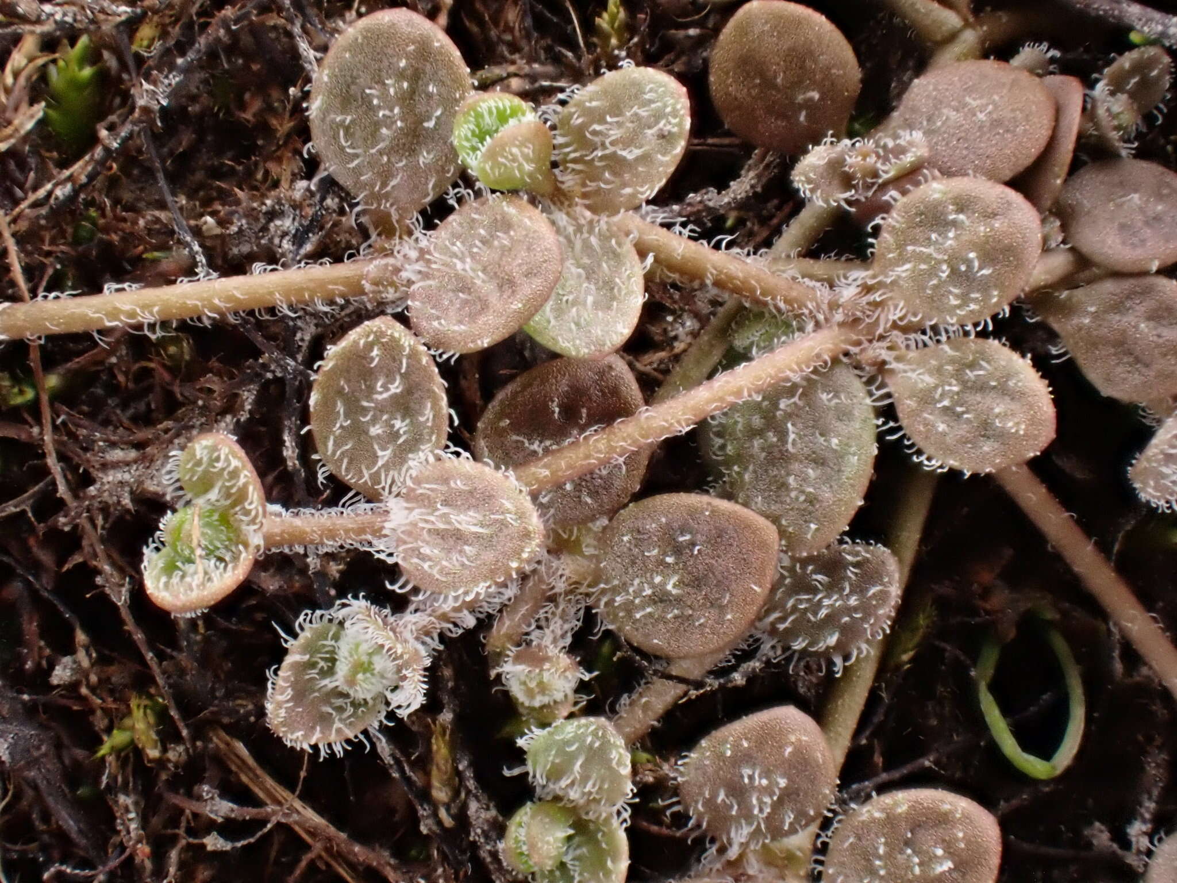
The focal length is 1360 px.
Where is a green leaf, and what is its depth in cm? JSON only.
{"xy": [1003, 725], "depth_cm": 4.5}
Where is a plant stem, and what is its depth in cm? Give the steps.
Location: (684, 409)
Opposite edges: (522, 482), (856, 331)
Apparent size = sqrt((856 - 522)^2 + (482 - 331)^2) = 367 px
True size ≈ 1.1 cm
Distance from the camera = focal length * true size / apparent size = 1360 * 1.1 / 367 = 4.1 cm
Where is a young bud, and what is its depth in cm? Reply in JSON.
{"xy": [206, 529], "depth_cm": 3.7}
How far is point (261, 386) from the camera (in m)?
0.04
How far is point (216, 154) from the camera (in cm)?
4.4
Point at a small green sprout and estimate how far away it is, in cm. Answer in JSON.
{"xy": [74, 96], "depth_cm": 4.3}
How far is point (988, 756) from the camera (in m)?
0.05
